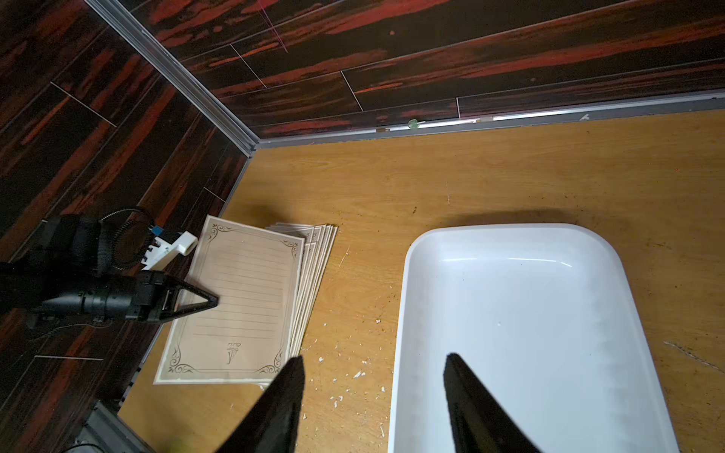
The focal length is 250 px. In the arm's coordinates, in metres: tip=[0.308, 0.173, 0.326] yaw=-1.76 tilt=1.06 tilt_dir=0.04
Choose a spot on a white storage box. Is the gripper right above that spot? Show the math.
White storage box: at (408, 282)
Going straight down, the gripper lands at: (455, 387)
Gap right in the image ≈ -0.039 m
Gap up in the image ≈ 0.120 m
Image right, in the arm's axes = (cos(yaw), sin(yaw)) = (cos(-1.76), sin(-1.76)) = (-0.188, -0.982)
Image up, in the arm's axes = (-sin(yaw), cos(yaw)) = (0.982, -0.188)
Move = gap right * image right + gap up * image up = -0.039 * (-0.188, -0.982) + 0.120 * (0.982, -0.188) = (0.125, 0.016) m
New position = tip + move = (0.308, 0.173) + (0.125, 0.016) = (0.433, 0.189) m
Distance to move = sqrt(0.125^2 + 0.016^2) = 0.126 m
Lined up (within 0.02 m)? 0.126 >= 0.02, so no
